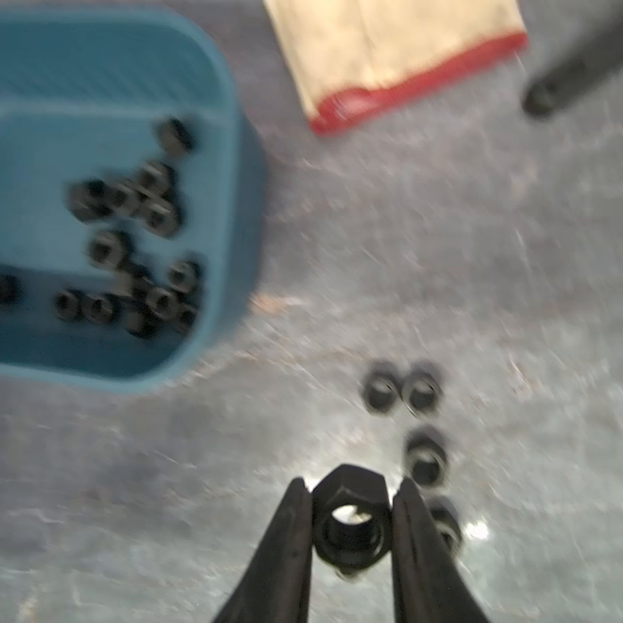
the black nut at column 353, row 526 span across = 0.02 metres
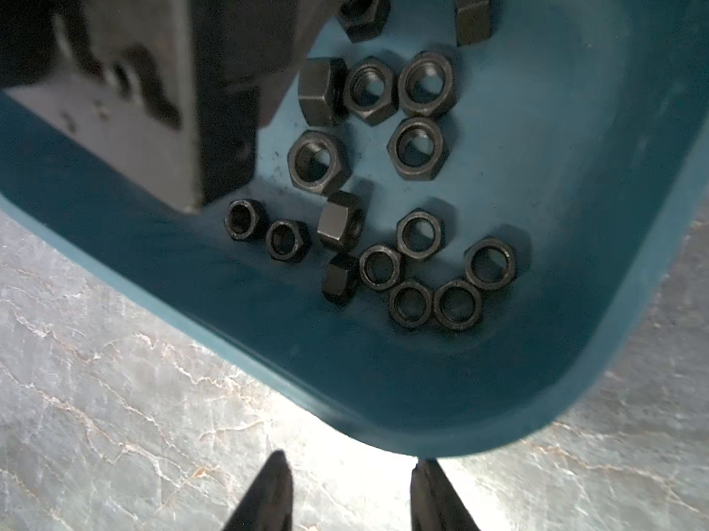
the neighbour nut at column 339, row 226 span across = 0.02 metres
